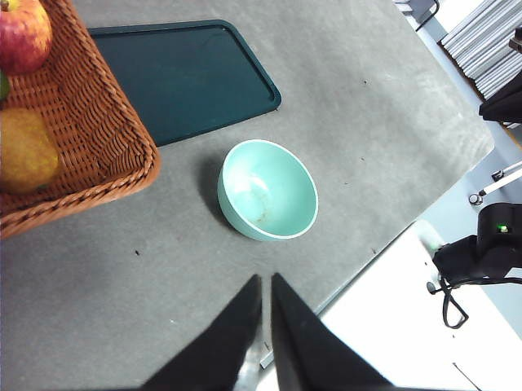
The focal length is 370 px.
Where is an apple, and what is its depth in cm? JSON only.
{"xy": [24, 34], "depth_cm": 31.6}
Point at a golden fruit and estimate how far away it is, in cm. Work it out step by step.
Location: (26, 151)
Edge pixels: (30, 110), (30, 191)
Size in the image = 191 - 110 = 81 px
Real size: about 6.7 cm
Depth = focal length * real size / size in the image = 370 * 6.7 / 81 = 30.6 cm
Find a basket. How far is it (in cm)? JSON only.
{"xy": [98, 130], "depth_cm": 35.8}
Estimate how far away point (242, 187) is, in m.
0.456
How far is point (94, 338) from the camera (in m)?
0.306
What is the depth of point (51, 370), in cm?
28.3
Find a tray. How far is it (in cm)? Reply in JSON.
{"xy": [183, 77], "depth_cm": 48.1}
